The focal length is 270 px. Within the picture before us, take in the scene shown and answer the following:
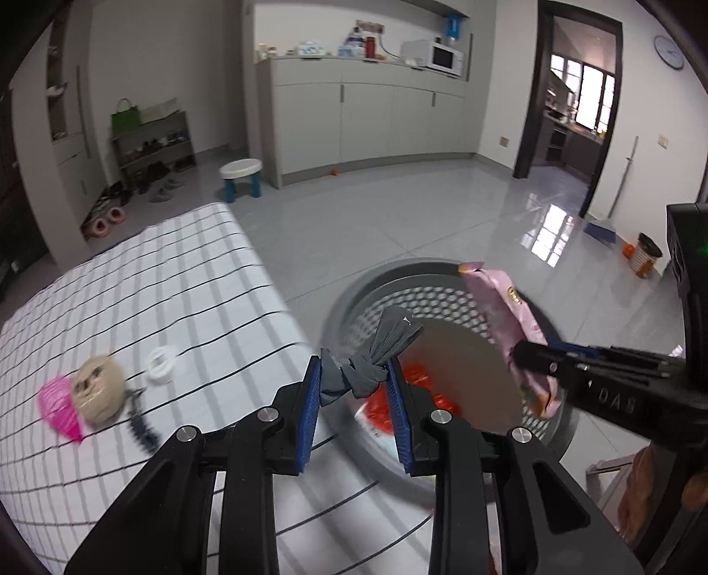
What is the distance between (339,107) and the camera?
53.42 inches

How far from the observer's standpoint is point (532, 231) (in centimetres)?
135.8

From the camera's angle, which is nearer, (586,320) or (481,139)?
(586,320)

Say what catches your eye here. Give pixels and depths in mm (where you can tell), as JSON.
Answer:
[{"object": "checkered table", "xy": [177, 301], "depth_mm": 277}, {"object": "pink shuttlecock-like toy", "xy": [58, 407]}, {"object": "grey perforated basket", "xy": [354, 292], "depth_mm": 259}, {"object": "knotted grey rag", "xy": [376, 354], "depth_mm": 127}, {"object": "white round lid", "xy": [162, 365], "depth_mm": 205}, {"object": "dark toy", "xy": [142, 427], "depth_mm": 160}]

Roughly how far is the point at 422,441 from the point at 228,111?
3118 mm

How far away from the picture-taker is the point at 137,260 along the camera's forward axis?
1.096ft

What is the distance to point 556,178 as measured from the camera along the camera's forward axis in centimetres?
250.7

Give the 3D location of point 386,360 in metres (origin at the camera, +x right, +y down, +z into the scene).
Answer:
(0.015, 0.029, 0.122)

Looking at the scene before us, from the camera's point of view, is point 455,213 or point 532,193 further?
point 532,193

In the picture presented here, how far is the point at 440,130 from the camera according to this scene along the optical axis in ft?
6.229

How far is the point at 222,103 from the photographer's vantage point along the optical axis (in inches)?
79.05

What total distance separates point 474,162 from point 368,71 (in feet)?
4.911

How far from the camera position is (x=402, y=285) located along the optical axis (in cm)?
31.2

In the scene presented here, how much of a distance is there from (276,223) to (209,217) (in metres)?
0.874

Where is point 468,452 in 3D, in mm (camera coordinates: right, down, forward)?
(31, 42, 60)

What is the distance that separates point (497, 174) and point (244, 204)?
7.194 ft

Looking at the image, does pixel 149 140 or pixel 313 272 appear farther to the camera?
pixel 149 140

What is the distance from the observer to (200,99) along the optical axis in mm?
1831
